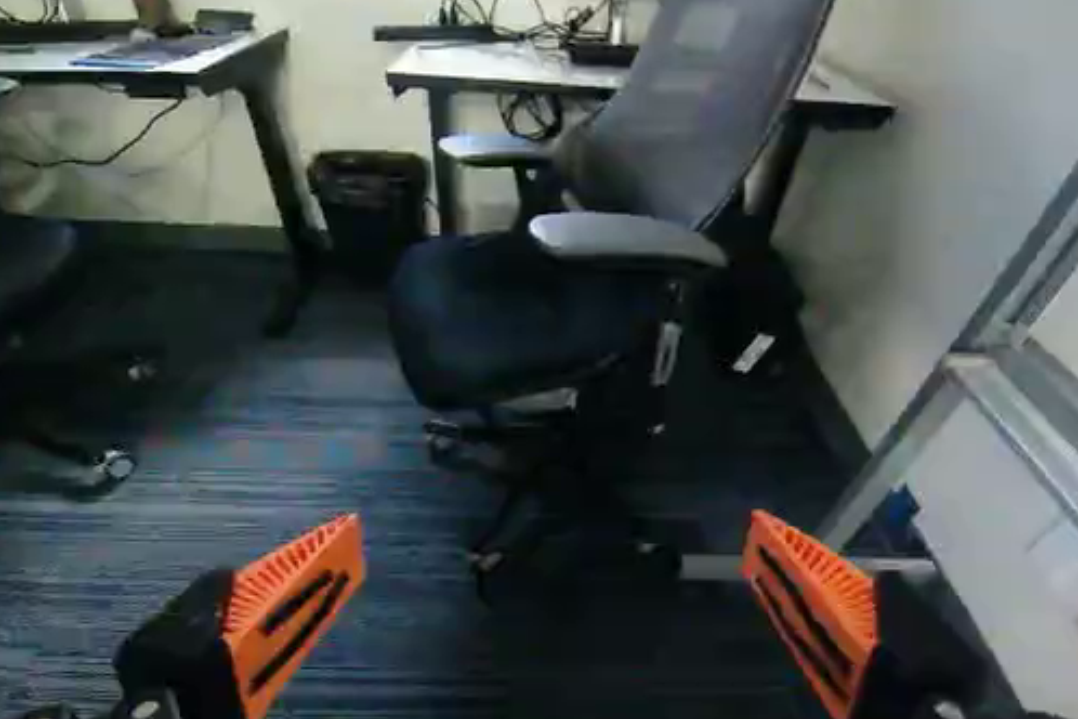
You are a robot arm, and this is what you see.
Estimate depth: the desk at (429, 66). I need it in m. Leave out the unit. 1.21
Would the bin at (369, 202) make it through a 0.7 meters-wide passage? yes
Based on this photo, what's the distance between the office chair at (643, 150) and the desk at (429, 66)? I need it in m. Leave out the unit. 0.70
In this image, which is closer: the bin at (369, 202) or the office chair at (643, 150)? office chair
